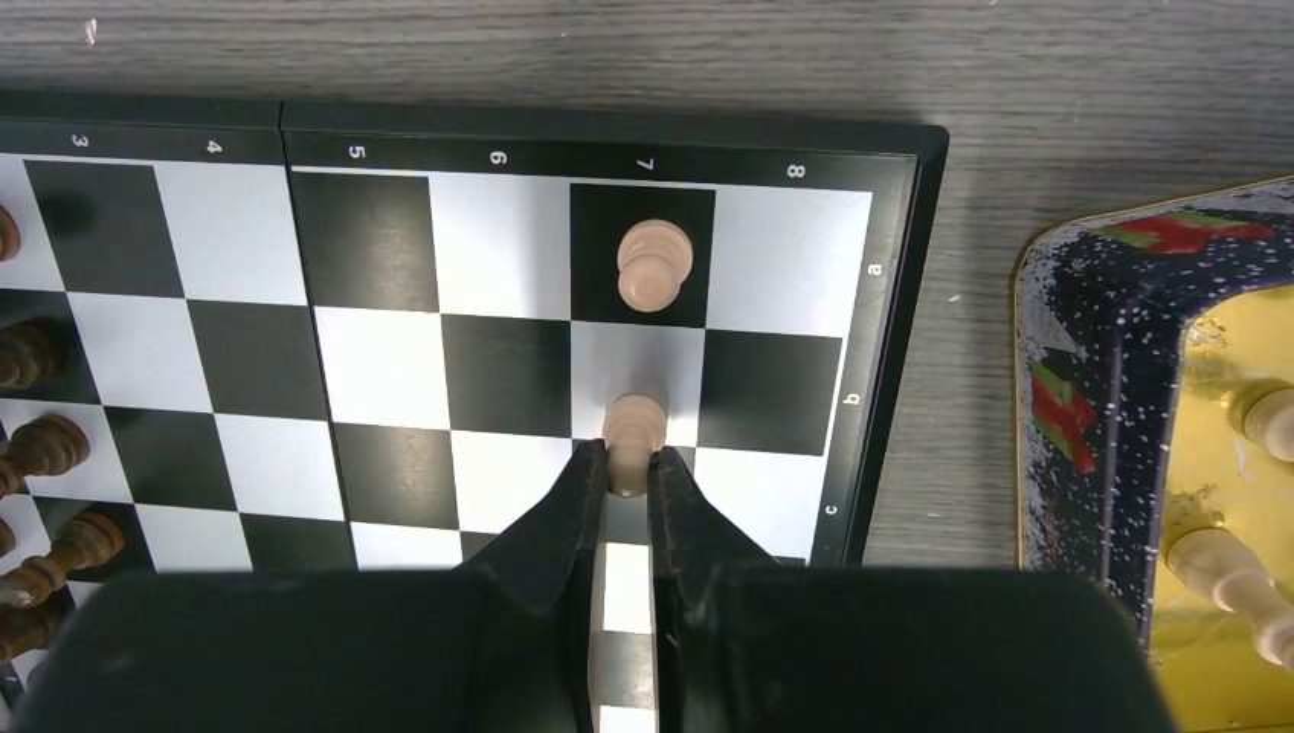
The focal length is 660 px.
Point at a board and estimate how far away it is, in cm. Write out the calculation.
Location: (380, 251)
Opposite edges: (73, 350), (897, 377)
Span in the image = √((897 − 73)² + (377 − 350)²) = 824 px
Real span ≈ 20.8 cm
Depth = focal length × real span / span in the image = 660 × 20.8 / 824 = 16.7 cm
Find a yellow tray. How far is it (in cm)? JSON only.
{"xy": [1075, 329], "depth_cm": 13.3}
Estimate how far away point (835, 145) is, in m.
0.135
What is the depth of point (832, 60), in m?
0.143
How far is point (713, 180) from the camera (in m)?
0.140
